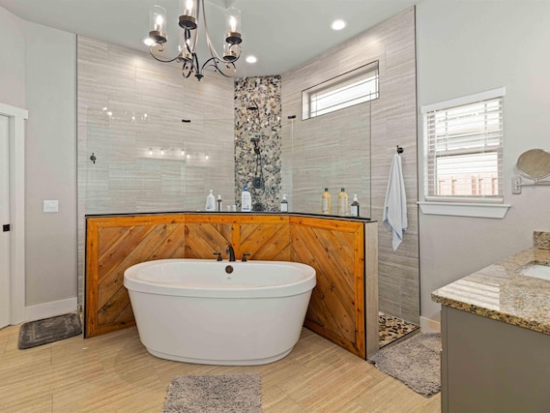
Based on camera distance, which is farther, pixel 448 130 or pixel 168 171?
pixel 168 171

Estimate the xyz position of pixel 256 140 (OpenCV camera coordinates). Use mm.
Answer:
(-254, -896, 4233)

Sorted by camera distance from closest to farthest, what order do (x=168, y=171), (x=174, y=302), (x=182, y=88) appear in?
(x=174, y=302)
(x=168, y=171)
(x=182, y=88)

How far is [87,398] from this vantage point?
1987 millimetres

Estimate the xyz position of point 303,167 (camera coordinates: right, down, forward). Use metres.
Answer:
(0.31, -0.43, 3.45)

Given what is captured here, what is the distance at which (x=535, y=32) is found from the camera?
2.34 meters

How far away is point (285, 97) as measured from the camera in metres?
4.54

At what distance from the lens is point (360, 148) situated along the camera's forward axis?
298 centimetres

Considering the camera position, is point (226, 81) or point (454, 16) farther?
point (226, 81)

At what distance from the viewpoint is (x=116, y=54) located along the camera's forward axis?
370 cm

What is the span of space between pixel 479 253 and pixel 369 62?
88.8 inches

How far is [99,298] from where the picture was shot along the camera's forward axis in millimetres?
2886

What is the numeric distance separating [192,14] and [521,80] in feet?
8.05

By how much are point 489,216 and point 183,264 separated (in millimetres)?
2769

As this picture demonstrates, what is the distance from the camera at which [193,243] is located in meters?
3.39

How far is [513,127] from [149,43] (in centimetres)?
375

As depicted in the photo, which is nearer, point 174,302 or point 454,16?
point 174,302

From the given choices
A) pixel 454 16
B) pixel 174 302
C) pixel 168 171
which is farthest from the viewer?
pixel 168 171

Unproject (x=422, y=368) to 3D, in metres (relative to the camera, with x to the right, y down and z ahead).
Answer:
(1.10, 1.21, 2.36)

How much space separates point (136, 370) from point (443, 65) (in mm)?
3628

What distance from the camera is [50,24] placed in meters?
3.24

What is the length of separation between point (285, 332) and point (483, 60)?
273cm

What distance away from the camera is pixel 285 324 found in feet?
7.88
